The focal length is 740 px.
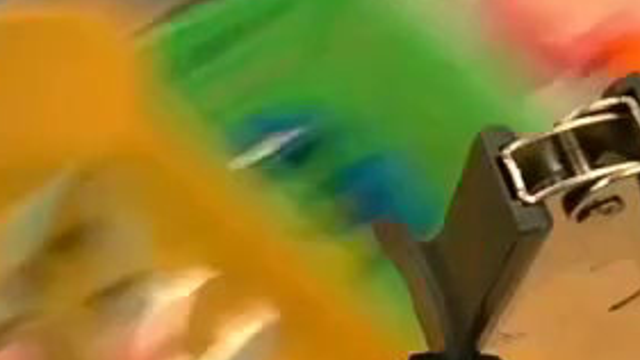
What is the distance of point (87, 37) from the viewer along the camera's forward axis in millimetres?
251

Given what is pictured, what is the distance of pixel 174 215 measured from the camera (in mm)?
276

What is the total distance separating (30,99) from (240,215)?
3.19 inches

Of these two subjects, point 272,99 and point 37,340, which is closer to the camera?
point 37,340

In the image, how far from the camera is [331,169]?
31.9 cm

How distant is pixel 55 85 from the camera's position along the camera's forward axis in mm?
261

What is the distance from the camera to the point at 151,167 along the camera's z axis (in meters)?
0.272

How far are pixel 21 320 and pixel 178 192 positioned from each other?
0.067 metres

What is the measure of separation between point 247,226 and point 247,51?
110mm

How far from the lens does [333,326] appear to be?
0.813 ft

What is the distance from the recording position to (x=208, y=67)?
1.051 ft

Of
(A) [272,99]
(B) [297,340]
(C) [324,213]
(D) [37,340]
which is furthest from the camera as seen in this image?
(A) [272,99]

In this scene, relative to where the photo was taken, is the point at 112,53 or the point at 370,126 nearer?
the point at 112,53

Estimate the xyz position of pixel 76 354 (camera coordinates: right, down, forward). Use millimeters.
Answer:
(-79, 57, 241)

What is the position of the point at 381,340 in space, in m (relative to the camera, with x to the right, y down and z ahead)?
(0.020, 0.052, 0.236)

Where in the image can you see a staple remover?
[611, 203]

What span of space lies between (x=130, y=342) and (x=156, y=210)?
0.053 meters

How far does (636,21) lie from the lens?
15.17 inches
